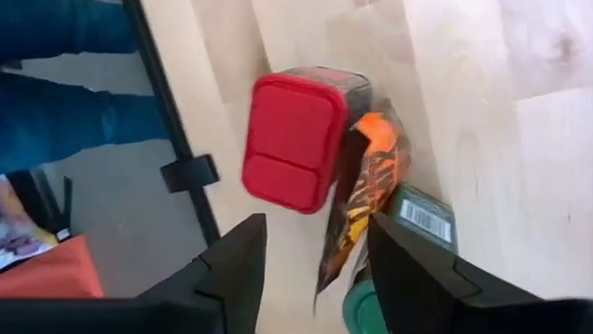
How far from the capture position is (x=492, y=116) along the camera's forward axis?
0.207m

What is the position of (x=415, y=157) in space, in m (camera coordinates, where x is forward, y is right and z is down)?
(0.230, 0.077, -0.006)

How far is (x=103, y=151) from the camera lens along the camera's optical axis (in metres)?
1.474

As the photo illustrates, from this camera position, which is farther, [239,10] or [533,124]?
[239,10]

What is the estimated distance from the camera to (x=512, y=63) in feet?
0.642

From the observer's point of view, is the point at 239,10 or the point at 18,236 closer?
the point at 239,10

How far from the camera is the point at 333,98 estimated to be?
157 millimetres

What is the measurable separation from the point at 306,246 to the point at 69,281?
187.7cm

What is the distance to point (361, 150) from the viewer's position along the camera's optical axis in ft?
0.539

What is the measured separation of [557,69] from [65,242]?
79.44 inches

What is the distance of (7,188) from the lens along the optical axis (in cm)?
146.4

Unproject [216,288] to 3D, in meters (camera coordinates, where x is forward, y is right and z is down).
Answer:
(0.061, -0.014, 0.021)

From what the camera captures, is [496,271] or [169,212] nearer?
[496,271]

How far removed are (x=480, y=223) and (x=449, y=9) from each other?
0.132m

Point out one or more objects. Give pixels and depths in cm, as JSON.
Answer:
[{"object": "red tin", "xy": [296, 141], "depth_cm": 16.7}, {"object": "green-lidded jar", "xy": [367, 318], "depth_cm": 15.4}, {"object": "brown packet", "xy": [369, 190], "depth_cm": 17.4}]

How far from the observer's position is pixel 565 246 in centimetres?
21.4

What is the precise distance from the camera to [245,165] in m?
0.182

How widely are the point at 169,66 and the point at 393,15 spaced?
0.572 ft
